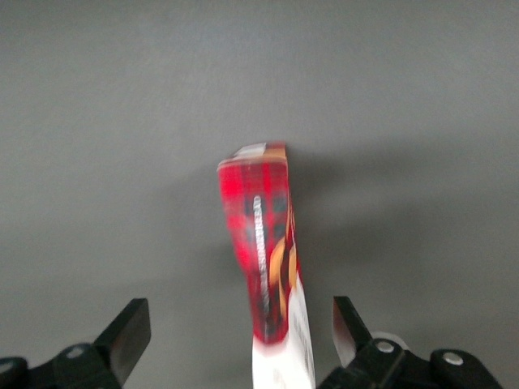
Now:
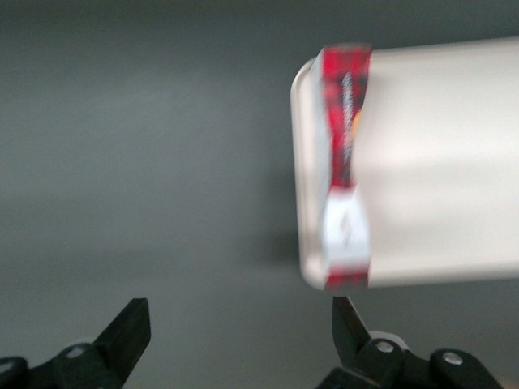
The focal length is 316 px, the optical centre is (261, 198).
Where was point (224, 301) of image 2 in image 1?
[481, 271]
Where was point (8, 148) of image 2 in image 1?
[177, 87]
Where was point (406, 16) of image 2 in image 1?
out of view
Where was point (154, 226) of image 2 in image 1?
[385, 174]
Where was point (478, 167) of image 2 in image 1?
out of view
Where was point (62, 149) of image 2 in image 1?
[253, 77]
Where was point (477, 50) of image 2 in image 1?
out of view
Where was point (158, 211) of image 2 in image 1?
[391, 152]
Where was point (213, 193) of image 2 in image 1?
[473, 114]
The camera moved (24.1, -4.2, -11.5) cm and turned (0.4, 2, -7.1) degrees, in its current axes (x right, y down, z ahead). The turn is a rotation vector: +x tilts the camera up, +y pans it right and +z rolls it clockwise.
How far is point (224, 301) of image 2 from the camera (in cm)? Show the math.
Same point in image 1: (481, 271)
Lens distortion: small
Without the rotation = (481, 271) rotated by (-0.4, -2, 7.1) degrees = (455, 297)
Disparity in x = 455 - 224 = 231 px
Pixels from centre = 455 - 261 = 194 px
Depth = (focal length * move right - pixels from centre * move ahead) / disparity = (316 * 24.1 - 194 * (-11.5)) / 231 = (7615.6 - (-2231)) / 231 = 9846.6 / 231 = 42.6 cm
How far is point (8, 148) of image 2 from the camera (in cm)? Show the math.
Same point in image 1: (177, 87)
Lens distortion: small
Without the rotation = (177, 87) rotated by (-0.4, -2, 7.1) degrees = (180, 78)
Disparity in x = 180 - 8 = 172 px
Pixels from centre = 180 - 261 = -81 px
Depth = (focal length * move right - pixels from centre * move ahead) / disparity = (316 * 24.1 - (-81) * (-11.5)) / 172 = (7615.6 - 931.5) / 172 = 6684.1 / 172 = 38.9 cm
